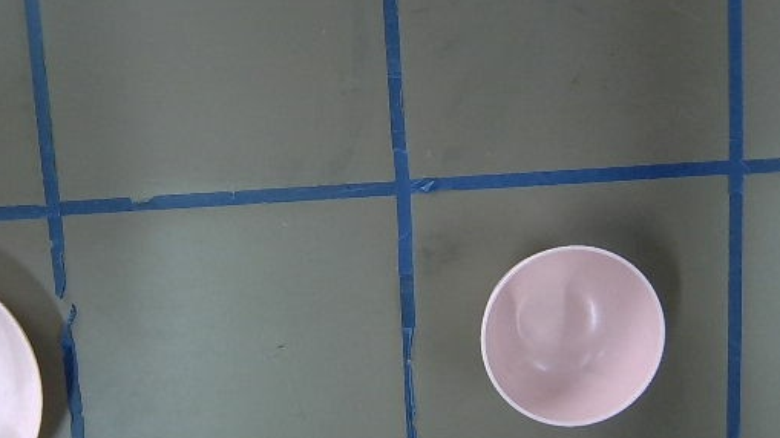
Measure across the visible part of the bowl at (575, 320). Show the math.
Physical span ≈ 11.9 cm
Edges: (573, 245), (573, 426)
Span in pixels = 426 - 245 = 181 px
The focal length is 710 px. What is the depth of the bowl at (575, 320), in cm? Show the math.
Depth = focal length × physical span / span in pixels = 710 × 11.9 / 181 = 46.7 cm
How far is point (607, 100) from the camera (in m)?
0.49
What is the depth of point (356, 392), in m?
0.52
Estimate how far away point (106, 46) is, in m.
0.48
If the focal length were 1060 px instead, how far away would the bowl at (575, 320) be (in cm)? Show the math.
Depth = focal length × physical span / span in pixels = 1060 × 11.9 / 181 = 69.7 cm
